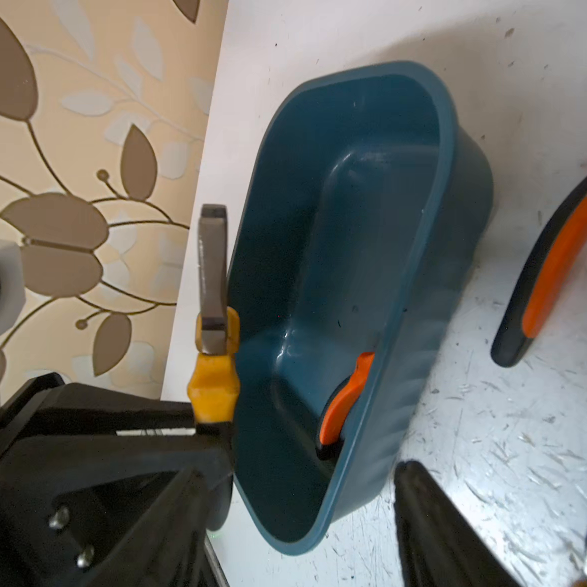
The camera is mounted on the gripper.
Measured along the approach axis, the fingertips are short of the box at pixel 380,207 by 6.5 in.
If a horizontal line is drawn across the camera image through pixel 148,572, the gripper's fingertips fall above it.
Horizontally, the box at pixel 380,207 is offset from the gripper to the right.
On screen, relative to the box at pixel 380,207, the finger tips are lower.
